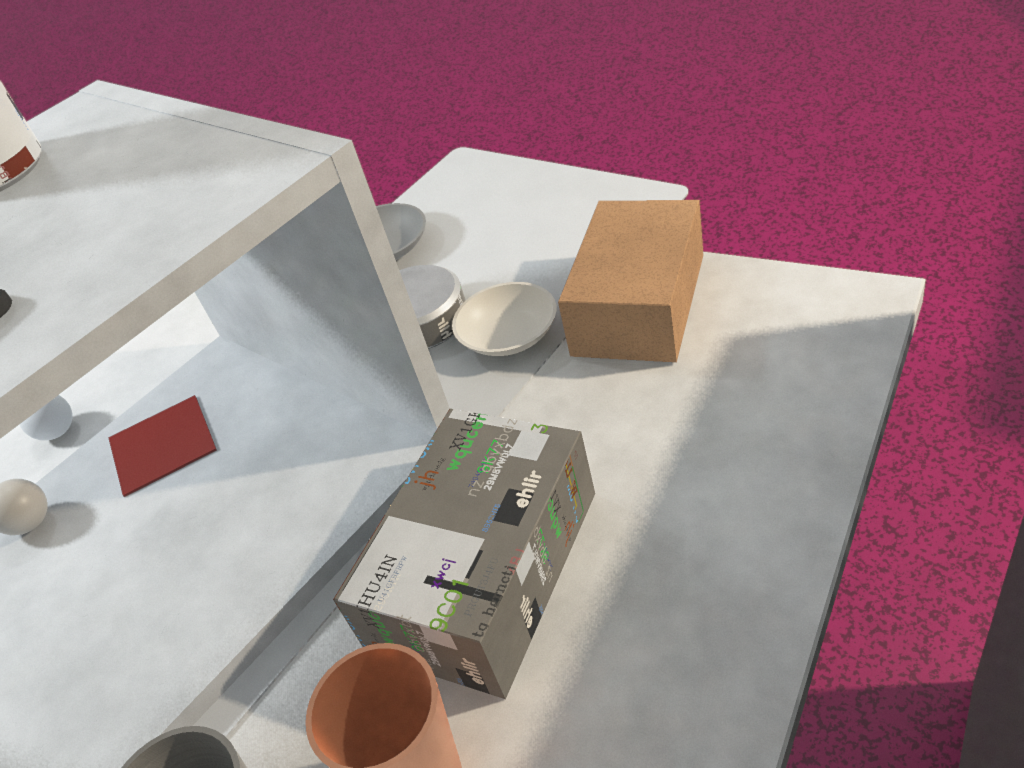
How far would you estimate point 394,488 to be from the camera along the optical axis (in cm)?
64.3

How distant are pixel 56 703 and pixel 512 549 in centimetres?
31.4

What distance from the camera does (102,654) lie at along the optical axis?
23.27 inches

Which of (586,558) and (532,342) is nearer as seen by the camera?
(586,558)

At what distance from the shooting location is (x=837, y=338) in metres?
0.684

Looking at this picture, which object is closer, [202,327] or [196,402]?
[196,402]

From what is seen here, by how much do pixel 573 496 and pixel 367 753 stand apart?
0.199 meters

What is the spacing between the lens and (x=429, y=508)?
22.03 inches

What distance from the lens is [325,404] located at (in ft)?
2.375

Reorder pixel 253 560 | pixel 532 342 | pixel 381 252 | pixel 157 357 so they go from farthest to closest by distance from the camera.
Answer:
pixel 157 357, pixel 532 342, pixel 253 560, pixel 381 252

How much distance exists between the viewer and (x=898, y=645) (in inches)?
44.35

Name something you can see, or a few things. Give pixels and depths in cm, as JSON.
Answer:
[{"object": "ball", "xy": [21, 506], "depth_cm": 66.4}]

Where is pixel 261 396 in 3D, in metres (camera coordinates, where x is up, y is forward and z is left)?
(-0.010, 0.748, 0.210)

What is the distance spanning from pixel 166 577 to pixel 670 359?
0.403 meters

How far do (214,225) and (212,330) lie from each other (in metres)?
0.415

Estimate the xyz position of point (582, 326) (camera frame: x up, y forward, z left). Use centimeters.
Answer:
(4.5, 70.0, -5.5)

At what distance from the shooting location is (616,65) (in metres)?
2.438

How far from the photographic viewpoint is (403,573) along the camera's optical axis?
0.528m
